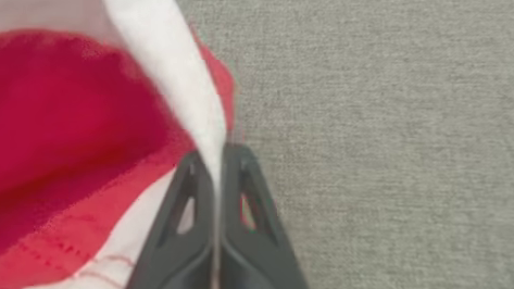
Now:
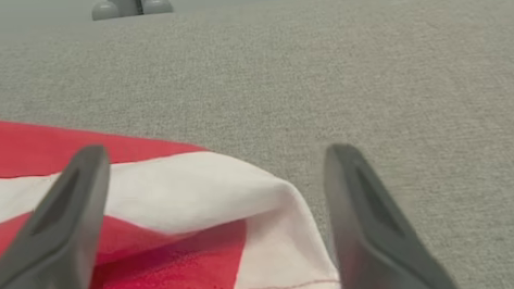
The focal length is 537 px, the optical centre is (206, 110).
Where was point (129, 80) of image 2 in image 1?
out of view
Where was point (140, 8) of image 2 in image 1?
out of view
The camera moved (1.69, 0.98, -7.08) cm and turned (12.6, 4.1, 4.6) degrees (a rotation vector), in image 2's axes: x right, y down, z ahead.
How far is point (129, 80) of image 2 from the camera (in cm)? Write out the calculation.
Same point in image 1: out of view, so can't triangulate
Depth by eye ≈ 31.7 cm
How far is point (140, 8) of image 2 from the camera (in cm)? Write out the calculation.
Same point in image 1: out of view, so can't triangulate
Depth by eye ≈ 76.4 cm
